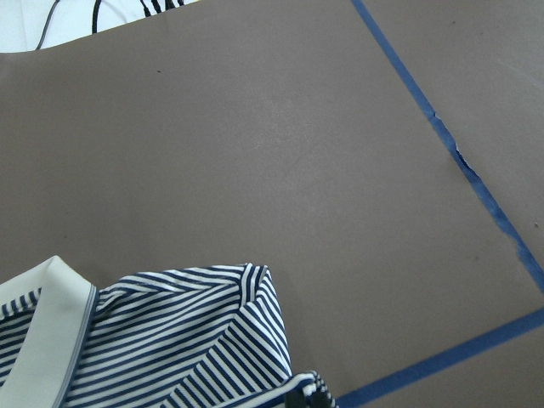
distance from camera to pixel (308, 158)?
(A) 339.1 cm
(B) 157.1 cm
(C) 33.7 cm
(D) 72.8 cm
(C) 33.7 cm
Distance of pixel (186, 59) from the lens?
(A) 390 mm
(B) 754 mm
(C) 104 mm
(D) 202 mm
(A) 390 mm
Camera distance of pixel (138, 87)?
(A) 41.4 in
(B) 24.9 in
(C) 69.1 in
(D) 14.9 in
(D) 14.9 in
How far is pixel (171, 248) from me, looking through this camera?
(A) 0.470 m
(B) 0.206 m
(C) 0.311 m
(C) 0.311 m
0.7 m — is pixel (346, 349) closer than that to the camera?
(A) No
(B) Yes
(B) Yes
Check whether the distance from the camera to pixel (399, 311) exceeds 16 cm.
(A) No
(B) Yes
(B) Yes
